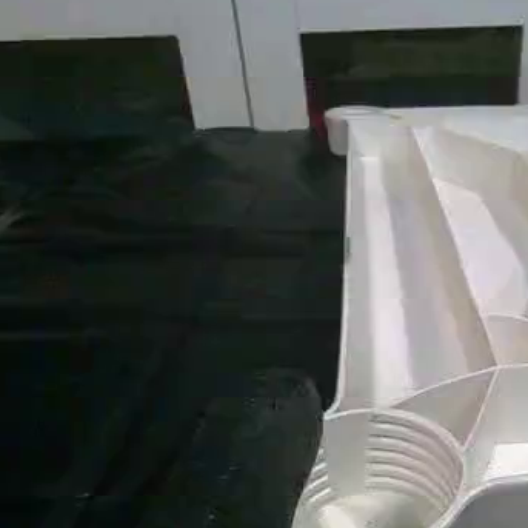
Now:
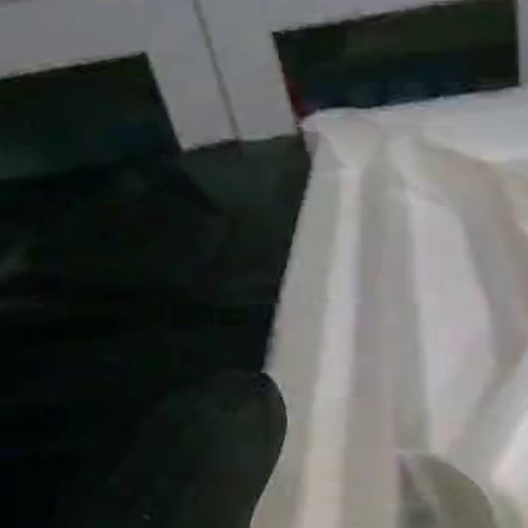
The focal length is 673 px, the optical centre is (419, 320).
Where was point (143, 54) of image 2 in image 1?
[173, 37]
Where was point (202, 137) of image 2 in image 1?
[217, 124]
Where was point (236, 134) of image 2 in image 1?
[251, 123]
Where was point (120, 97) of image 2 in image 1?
[144, 75]
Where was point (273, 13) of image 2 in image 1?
[303, 15]
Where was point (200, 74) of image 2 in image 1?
[226, 63]
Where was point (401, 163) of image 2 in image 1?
[425, 149]
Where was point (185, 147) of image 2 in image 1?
[201, 129]
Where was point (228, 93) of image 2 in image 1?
[250, 83]
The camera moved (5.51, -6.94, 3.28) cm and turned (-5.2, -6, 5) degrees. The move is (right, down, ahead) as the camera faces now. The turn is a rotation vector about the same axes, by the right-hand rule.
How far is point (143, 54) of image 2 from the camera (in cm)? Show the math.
Match in image 1: (173, 37)
Lens distortion: small
With the camera's turn undone = (173, 37) rotated by (5.2, 6, -5) degrees = (216, -6)
Shift in x = 216 − 143 = 73 px
Pixels from centre = 216 − 419 = -203 px
Depth = (focal length × move right − pixels from centre × move ahead) / shift = (673 × 5.51 − (-203) × 3.28) / 73 = (3708.23 − (-665.84)) / 73 = 4374.07 / 73 = 59.9 cm
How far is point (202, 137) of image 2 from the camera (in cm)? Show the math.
Match in image 1: (217, 124)
Lens distortion: small
With the camera's turn undone = (217, 124) rotated by (5.2, 6, -5) degrees = (268, 78)
Shift in x = 268 − 202 = 66 px
Pixels from centre = 268 − 419 = -151 px
Depth = (focal length × move right − pixels from centre × move ahead) / shift = (673 × 5.51 − (-151) × 3.28) / 66 = (3708.23 − (-495.28)) / 66 = 4203.51 / 66 = 63.7 cm
